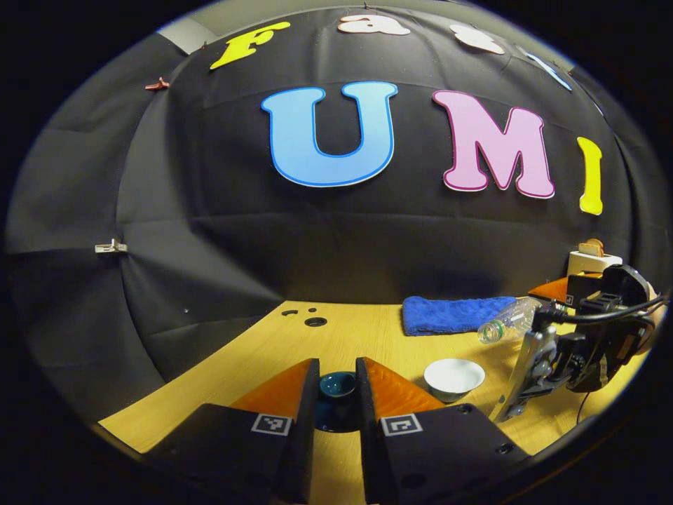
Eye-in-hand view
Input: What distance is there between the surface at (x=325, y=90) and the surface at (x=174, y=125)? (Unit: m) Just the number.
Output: 0.471
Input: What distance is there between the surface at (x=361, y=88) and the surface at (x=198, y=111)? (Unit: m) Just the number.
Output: 0.486
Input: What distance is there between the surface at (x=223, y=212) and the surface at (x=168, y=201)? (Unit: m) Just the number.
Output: 0.182
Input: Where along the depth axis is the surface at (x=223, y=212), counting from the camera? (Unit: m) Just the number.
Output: 0.541
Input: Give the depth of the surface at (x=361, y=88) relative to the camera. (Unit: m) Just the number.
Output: 0.402
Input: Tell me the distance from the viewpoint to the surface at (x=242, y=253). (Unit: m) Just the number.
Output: 0.586
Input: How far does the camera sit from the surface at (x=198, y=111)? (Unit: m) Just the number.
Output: 0.455
